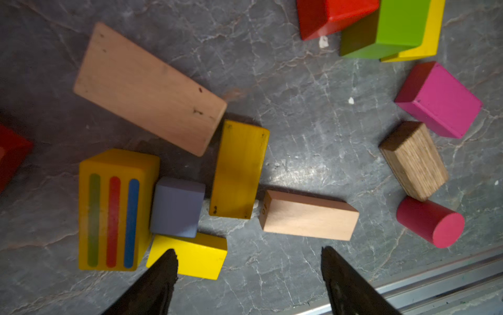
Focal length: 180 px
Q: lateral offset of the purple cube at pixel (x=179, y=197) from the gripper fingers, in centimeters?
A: left 4.3 centimeters
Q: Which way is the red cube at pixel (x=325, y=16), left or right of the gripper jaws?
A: right
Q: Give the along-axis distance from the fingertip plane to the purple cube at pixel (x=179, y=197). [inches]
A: ~0.9 inches
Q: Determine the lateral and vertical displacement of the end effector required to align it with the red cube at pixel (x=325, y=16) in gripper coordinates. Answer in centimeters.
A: right 3.8 centimeters, up 10.6 centimeters
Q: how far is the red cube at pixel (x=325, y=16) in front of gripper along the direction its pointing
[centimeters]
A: ~4.4 centimeters
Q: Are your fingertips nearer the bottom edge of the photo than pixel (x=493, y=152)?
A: yes
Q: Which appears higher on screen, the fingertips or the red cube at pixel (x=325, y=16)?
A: the red cube at pixel (x=325, y=16)
